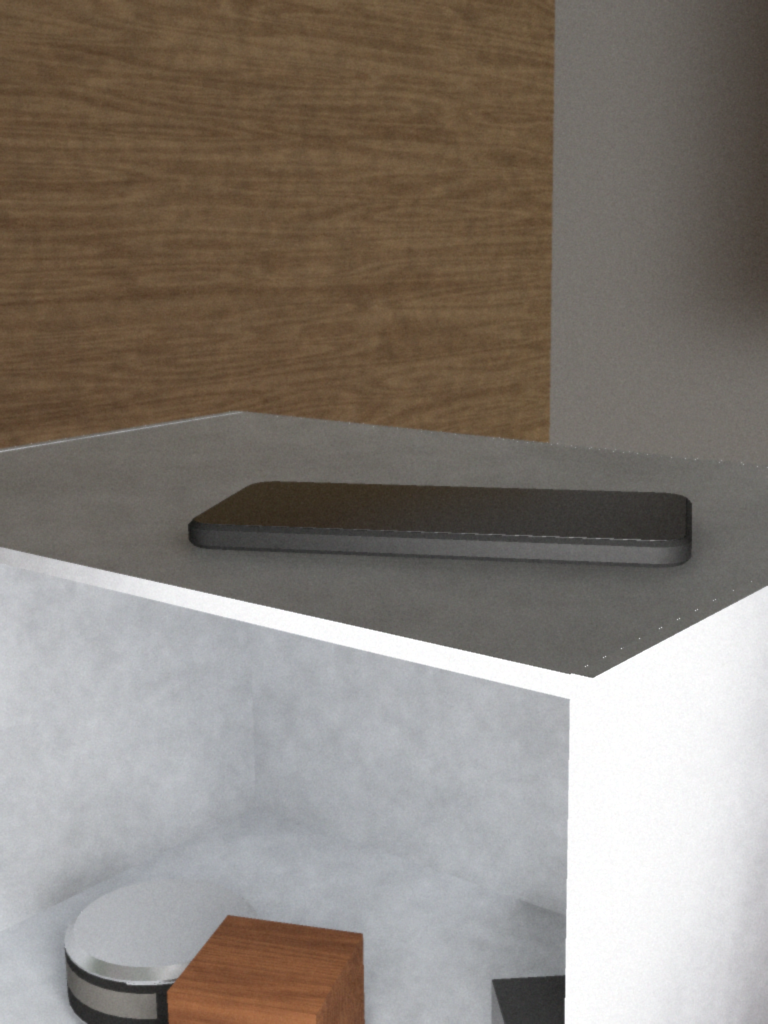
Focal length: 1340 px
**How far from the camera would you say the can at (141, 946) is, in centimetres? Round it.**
57

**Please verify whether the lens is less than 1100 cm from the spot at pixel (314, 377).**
Yes.

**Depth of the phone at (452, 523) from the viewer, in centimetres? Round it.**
42

